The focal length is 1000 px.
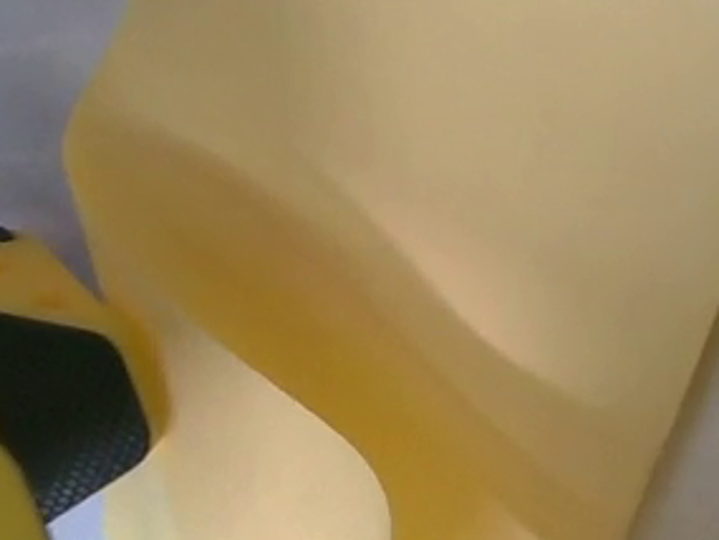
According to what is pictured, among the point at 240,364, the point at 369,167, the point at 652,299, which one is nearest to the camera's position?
the point at 652,299

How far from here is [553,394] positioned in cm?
10.0

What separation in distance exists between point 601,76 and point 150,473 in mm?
107

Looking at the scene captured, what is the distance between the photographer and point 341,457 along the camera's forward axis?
124mm

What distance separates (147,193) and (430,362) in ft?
0.19

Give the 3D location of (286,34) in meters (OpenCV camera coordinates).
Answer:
(-0.009, -0.028, 0.119)

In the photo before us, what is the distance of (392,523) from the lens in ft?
0.38

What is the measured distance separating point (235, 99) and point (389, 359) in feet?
0.13

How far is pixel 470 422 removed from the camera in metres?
0.11

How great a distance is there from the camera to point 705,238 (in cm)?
8.4

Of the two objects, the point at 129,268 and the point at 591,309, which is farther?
the point at 129,268

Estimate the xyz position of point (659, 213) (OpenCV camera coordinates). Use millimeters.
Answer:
(26, -5, 86)

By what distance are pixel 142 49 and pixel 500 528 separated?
0.273 feet

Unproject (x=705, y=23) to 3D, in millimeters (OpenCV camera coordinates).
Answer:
(28, -20, 79)

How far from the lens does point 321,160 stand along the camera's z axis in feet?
0.39

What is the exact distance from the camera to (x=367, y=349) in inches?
4.66

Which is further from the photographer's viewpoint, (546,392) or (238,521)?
(238,521)

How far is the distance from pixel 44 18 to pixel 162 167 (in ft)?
0.13

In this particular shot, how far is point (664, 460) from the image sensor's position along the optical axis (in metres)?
0.09

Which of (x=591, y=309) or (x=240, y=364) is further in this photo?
(x=240, y=364)

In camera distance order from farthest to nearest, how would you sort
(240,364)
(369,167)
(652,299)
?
(240,364) > (369,167) > (652,299)

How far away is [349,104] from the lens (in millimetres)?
113

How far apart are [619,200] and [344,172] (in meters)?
0.04
